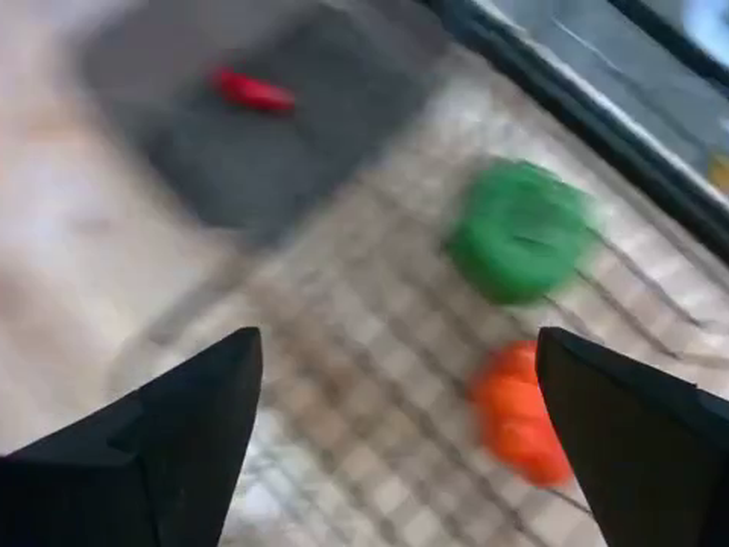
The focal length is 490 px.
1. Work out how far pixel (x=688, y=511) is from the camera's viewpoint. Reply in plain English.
66 mm, roughly.
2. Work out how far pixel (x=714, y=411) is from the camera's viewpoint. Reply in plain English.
68 mm, roughly.
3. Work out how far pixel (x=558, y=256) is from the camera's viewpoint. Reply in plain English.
242 mm, roughly.
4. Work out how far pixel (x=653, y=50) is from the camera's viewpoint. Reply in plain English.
366 mm, roughly.
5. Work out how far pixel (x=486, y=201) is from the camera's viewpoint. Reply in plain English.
251 mm, roughly.
